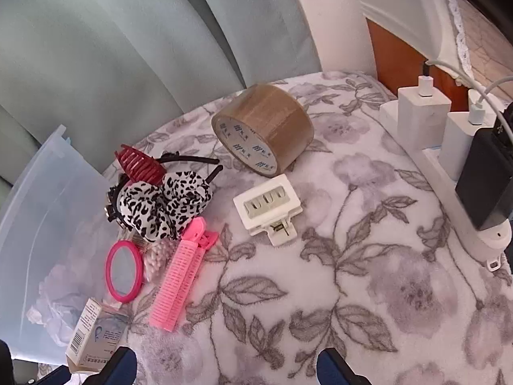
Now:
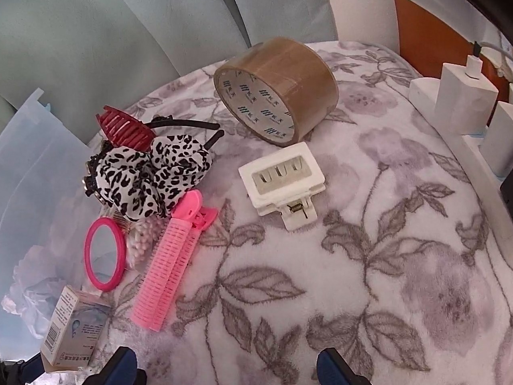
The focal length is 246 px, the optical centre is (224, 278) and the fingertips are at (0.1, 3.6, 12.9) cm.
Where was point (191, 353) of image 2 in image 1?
[198, 348]
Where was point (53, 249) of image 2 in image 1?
[73, 268]
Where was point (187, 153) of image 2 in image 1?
[192, 187]
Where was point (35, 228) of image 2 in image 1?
[56, 250]
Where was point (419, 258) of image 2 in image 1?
[382, 259]
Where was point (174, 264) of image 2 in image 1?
[184, 276]
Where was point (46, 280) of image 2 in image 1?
[69, 295]
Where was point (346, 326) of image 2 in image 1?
[321, 317]
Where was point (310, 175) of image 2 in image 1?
[288, 201]
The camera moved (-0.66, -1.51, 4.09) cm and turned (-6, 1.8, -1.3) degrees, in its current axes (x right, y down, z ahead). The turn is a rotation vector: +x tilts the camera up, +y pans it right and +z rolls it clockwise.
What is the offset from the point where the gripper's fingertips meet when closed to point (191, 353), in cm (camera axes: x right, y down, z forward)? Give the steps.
Match in image 1: (198, 348)
Lens distortion: small
Without the rotation = (198, 348) rotated by (6, -1.8, 1.3) degrees = (190, 320)
Parallax in y = 320 − 353 = -33 px
Pixels from centre = 320 − 278 = 42 px
Depth = (focal length × move down − pixels from centre × move ahead) / parallax = (246 × (-1.51) − 42 × 4.09) / (-33) = (-371.46 − 171.78) / (-33) = -543.24 / (-33) = 16.5 cm
Right of the camera ≈ -2.3 cm
Down from the camera ≈ 5.2 cm
From the fingertips = (right, down, depth) − fingertips = (-2.3, 5.2, 16.5) − (0.1, 3.6, 12.9) = (-2.4, 1.6, 3.6) cm
Between the fingers? no
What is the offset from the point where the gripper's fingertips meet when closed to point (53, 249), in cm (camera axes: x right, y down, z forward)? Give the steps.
Match in image 1: (73, 268)
Lens distortion: too large to triangulate
Depth ≈ 20.6 cm
Right of the camera ≈ -17.5 cm
Down from the camera ≈ -3.0 cm
From the fingertips = (right, down, depth) − fingertips = (-17.5, -3.0, 20.6) − (0.1, 3.6, 12.9) = (-17.6, -6.6, 7.7) cm
Between the fingers? no
